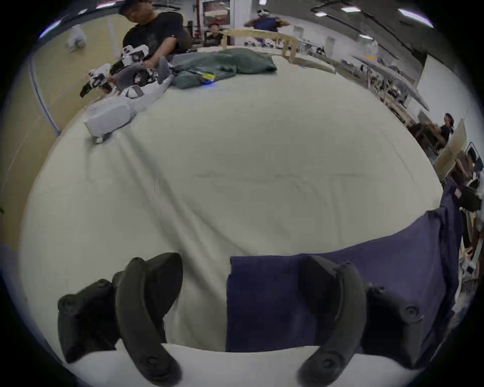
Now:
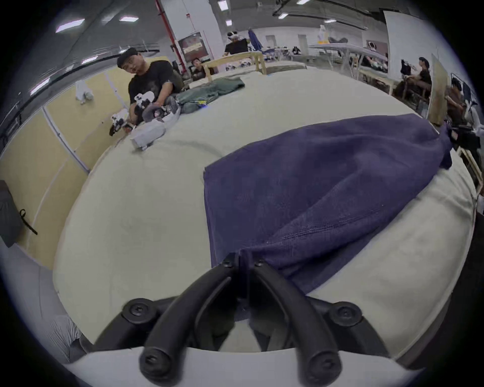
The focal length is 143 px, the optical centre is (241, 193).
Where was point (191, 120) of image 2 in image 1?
[180, 103]
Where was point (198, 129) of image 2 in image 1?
[183, 137]
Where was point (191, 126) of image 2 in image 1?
[175, 120]
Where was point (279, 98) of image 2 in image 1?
[335, 119]
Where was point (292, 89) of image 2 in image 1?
[344, 105]
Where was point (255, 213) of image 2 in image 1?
out of view
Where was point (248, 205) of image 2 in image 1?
out of view
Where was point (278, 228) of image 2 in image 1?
out of view
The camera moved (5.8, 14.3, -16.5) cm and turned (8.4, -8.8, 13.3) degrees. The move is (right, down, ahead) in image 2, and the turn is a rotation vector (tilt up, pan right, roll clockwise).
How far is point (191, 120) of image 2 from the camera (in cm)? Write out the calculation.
Match in image 1: (180, 103)
Lens distortion: too large to triangulate
Depth: about 42.8 cm
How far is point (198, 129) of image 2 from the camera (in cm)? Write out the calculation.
Match in image 1: (183, 137)
Lens distortion: too large to triangulate
Depth: about 35.7 cm
